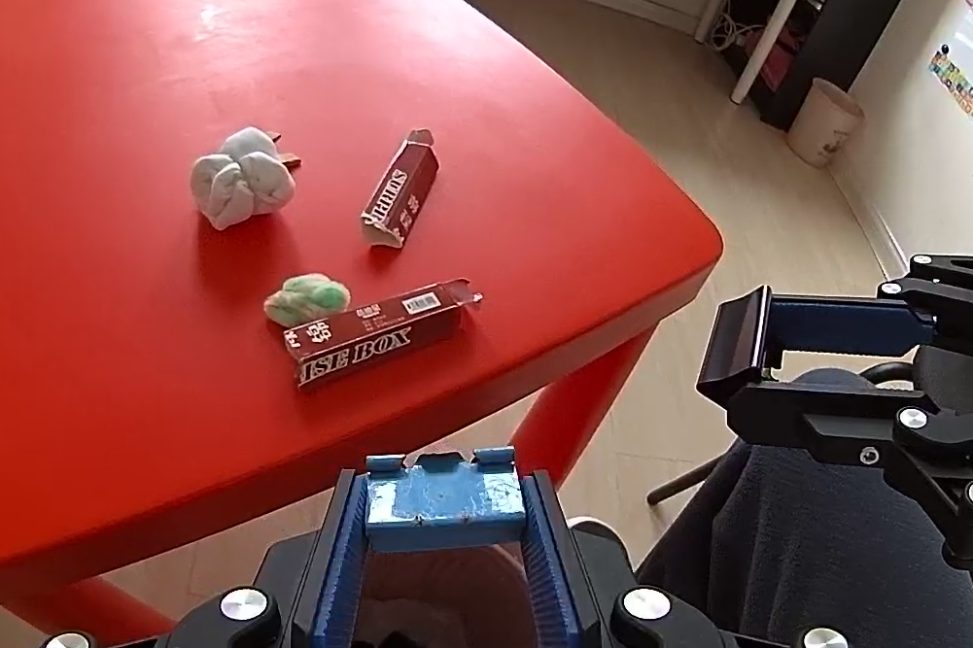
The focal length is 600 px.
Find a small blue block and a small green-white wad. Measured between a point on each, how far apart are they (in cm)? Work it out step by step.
Small blue block: pixel (445, 501), depth ≈ 11.5 cm
Small green-white wad: pixel (307, 297), depth ≈ 26.3 cm
Gap across the image ≈ 8.1 cm
Depth gap = 26.3 - 11.5 = 14.8 cm
Total distance = sqrt(gap across the image^2 + depth gap^2) = sqrt(8.1^2 + 14.8^2) = 16.9 cm
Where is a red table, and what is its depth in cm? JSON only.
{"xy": [127, 154], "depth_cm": 32.5}
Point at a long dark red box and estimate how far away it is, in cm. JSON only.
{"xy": [382, 336], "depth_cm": 26.3}
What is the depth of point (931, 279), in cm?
15.1
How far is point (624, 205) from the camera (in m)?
0.376
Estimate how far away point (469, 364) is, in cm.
27.8
